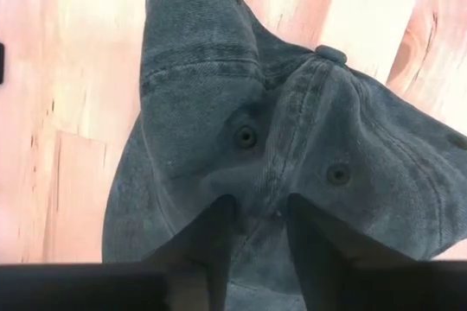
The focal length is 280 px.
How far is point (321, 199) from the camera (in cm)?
10.5
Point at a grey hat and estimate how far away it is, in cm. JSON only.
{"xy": [267, 124], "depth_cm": 10.7}
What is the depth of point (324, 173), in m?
0.106
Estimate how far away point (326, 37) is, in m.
0.150
